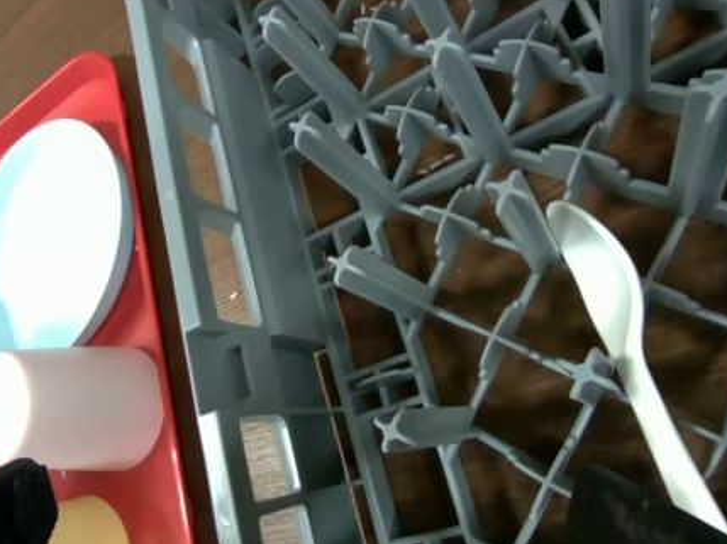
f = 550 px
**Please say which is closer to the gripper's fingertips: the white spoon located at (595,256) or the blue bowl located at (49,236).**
white spoon

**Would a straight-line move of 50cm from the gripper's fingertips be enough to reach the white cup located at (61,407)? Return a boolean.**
true

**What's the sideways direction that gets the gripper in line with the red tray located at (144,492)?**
left

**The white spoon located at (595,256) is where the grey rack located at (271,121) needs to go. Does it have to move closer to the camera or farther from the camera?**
closer

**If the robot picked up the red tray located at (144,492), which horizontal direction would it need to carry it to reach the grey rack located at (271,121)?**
right

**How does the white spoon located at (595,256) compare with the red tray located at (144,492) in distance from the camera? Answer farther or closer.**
closer

